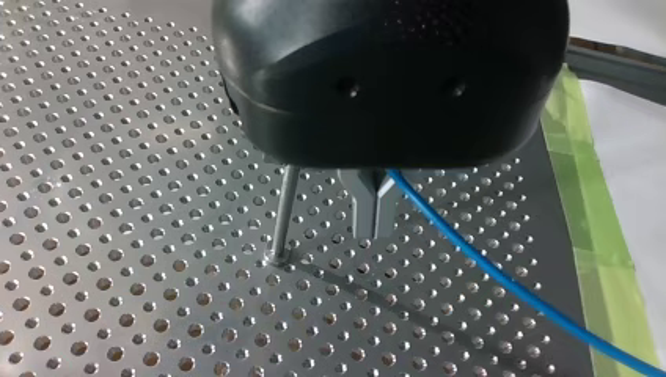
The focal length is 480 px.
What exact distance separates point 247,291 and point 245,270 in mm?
15

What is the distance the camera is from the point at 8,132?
343mm

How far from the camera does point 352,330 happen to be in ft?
1.012

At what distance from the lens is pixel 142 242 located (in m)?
0.315

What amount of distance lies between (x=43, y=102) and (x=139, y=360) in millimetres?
215

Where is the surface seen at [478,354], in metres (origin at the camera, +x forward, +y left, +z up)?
(0.316, -0.092, -0.100)

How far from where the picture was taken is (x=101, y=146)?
351 millimetres

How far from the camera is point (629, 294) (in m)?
0.364

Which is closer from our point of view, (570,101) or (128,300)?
(128,300)

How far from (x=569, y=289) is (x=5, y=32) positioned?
49.1cm

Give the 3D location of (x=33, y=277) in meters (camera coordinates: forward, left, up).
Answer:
(0.294, 0.187, -0.046)

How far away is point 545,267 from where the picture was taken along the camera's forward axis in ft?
1.192

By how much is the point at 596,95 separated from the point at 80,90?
475 millimetres

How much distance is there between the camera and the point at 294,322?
304mm

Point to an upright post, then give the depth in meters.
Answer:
[283,215], 0.282 meters

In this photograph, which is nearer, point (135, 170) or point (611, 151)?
point (135, 170)

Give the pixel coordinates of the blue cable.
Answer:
[503,283]

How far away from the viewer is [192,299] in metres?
0.300

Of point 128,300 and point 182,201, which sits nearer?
point 128,300
